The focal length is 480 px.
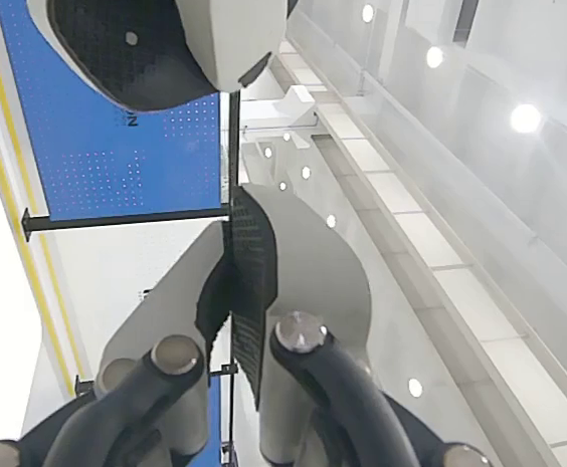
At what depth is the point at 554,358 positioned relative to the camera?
425.3 centimetres

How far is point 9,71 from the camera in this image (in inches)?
75.62

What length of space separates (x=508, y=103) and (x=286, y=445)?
477.4 centimetres

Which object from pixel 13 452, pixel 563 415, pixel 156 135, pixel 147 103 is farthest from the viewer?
pixel 563 415

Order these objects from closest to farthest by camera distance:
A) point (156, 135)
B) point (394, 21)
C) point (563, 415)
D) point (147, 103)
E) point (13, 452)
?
1. point (13, 452)
2. point (147, 103)
3. point (156, 135)
4. point (563, 415)
5. point (394, 21)

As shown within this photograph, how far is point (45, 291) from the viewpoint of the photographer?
8.743ft

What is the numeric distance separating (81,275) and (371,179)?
3402 millimetres

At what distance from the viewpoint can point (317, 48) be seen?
259.35 inches

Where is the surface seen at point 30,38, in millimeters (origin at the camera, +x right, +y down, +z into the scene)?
(-1048, -786, 1849)

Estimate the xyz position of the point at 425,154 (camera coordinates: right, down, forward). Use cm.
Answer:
(145.3, -81.1, 517.7)

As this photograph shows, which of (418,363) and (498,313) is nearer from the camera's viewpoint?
(498,313)

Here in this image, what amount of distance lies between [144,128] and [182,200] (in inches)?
17.76

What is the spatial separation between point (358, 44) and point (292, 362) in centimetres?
647.7

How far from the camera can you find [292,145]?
6654 millimetres

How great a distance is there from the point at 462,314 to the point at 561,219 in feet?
3.771

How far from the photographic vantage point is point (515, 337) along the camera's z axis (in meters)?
4.416

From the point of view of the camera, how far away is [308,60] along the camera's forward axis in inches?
262.97

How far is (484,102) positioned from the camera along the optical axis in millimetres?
4505

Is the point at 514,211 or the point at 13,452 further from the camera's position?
the point at 514,211

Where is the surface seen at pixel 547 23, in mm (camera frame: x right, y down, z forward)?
(2089, -1656, 3820)

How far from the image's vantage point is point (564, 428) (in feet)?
13.265

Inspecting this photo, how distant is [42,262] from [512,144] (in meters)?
3.859

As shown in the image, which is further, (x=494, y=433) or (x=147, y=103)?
(x=494, y=433)
